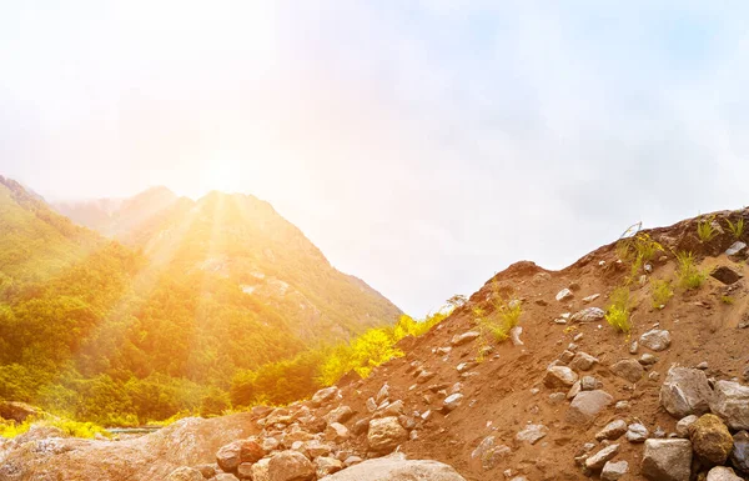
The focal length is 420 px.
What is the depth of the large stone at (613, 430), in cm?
465.2
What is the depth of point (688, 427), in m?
4.22
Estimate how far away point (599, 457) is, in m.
4.40
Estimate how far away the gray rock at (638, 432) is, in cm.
445.7
